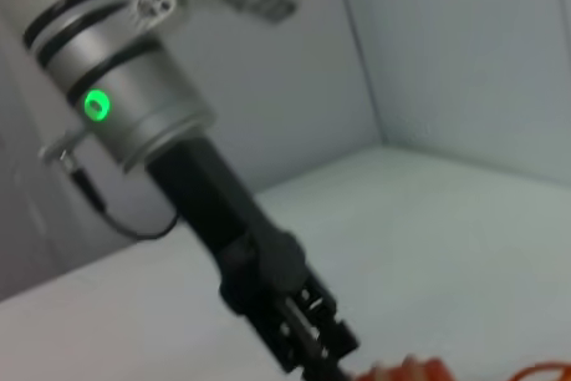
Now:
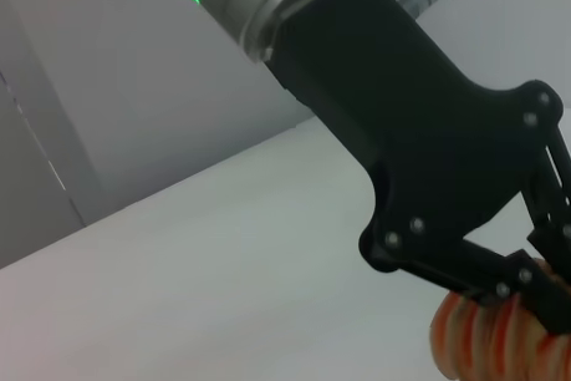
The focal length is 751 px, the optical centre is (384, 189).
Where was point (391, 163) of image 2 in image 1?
moved
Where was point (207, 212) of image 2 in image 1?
[186, 269]
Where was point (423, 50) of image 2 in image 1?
moved
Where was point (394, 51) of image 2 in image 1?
moved
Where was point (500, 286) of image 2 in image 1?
moved
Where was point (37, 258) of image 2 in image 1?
[10, 307]
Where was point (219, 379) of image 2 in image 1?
out of view
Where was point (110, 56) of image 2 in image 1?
hidden
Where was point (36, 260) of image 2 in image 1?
[8, 310]
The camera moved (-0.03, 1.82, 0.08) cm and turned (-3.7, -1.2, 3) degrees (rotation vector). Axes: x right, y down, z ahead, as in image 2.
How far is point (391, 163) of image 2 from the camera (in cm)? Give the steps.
In image 1: it moved, so can't triangulate
Depth by eye ≈ 21.9 cm
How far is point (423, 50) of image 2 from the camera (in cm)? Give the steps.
In image 1: it moved, so can't triangulate
Depth by eye ≈ 22.1 cm
